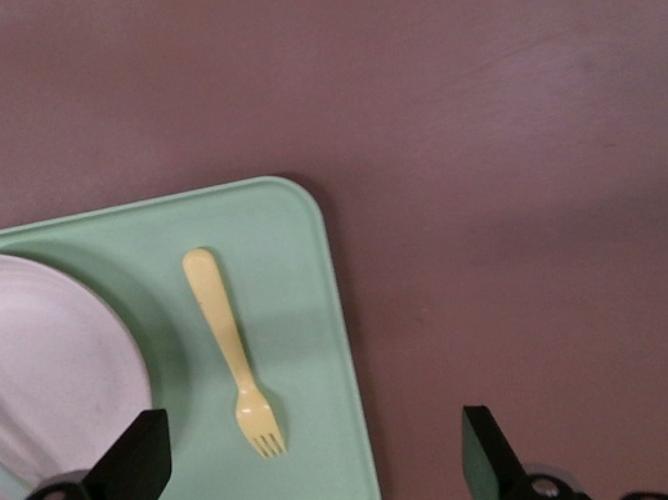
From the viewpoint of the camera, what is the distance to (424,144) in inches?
12.07

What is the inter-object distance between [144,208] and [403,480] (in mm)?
259

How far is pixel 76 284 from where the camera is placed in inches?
12.63

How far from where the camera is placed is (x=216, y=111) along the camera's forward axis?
0.312 meters

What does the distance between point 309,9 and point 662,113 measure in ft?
0.732

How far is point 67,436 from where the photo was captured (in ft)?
1.199

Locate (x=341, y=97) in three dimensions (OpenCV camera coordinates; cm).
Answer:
(0.5, -9.5, 30.4)

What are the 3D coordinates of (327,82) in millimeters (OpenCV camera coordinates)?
(-4, -103, 303)

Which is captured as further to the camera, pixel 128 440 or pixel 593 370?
pixel 593 370

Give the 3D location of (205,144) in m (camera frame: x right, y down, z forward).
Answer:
(-0.082, -0.067, 0.317)

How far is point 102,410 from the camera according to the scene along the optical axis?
1.175 feet

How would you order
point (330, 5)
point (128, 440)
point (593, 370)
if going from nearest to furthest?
point (128, 440)
point (330, 5)
point (593, 370)

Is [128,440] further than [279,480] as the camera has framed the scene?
No

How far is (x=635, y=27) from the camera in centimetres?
28.2

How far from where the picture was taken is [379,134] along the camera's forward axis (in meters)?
0.307

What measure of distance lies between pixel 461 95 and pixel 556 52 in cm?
6.1

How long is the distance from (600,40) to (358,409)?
0.278 metres

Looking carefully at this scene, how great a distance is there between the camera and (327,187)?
317 mm

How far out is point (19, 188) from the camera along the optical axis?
33.3 centimetres

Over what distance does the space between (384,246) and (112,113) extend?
0.634ft

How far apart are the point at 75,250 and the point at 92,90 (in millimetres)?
105

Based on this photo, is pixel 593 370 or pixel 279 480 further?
pixel 279 480

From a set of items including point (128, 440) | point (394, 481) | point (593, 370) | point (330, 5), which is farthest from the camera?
point (394, 481)
